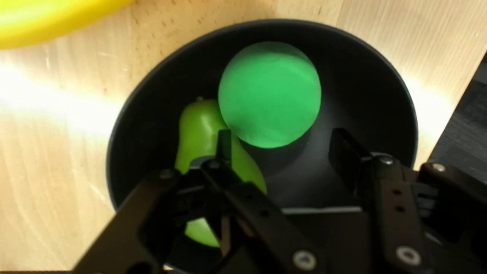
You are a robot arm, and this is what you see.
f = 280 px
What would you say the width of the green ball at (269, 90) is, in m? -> 0.056 m
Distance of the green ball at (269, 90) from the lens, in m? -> 0.146 m
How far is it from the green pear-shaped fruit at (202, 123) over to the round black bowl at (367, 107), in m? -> 0.102 m
